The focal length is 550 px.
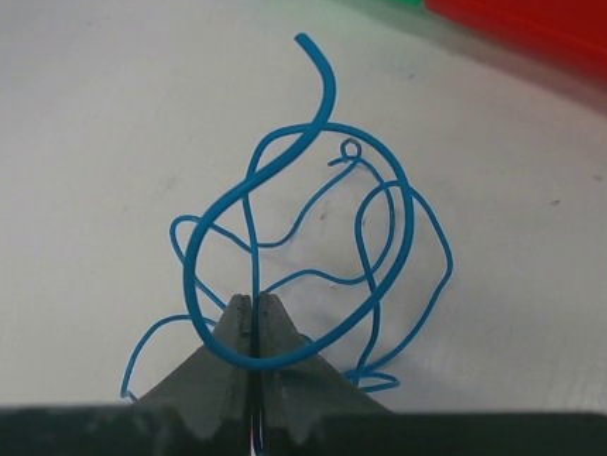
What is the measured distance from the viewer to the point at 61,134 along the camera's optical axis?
0.938 feet

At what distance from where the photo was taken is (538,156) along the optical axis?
0.212 meters

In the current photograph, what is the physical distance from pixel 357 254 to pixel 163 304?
8.8 cm

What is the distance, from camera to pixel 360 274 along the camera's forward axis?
0.715 feet

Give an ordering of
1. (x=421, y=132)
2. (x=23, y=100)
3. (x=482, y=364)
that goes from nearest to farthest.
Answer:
(x=482, y=364) < (x=421, y=132) < (x=23, y=100)

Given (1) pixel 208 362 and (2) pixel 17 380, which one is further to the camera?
(2) pixel 17 380

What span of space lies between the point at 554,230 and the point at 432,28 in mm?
100

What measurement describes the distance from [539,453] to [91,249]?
0.254 m

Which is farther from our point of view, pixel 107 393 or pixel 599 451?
pixel 107 393

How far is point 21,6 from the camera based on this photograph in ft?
1.072

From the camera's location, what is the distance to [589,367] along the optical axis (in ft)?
0.612

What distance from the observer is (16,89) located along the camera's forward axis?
1.008 ft

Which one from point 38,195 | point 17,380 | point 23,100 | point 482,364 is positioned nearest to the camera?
point 482,364

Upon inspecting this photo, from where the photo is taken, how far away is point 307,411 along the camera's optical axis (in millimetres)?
74

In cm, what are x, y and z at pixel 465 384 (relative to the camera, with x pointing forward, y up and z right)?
(19.5, -5.5, 5.6)

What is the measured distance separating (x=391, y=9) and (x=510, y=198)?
0.102m

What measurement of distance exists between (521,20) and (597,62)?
1.12 inches

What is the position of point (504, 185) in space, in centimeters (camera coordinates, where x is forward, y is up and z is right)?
(21.2, 1.6, 7.5)

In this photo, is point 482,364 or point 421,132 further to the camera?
point 421,132

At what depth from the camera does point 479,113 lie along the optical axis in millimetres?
224

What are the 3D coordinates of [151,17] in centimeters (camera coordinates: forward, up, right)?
(29.1, 11.3, -8.1)

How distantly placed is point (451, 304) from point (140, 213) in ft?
0.476

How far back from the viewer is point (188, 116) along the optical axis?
265 millimetres
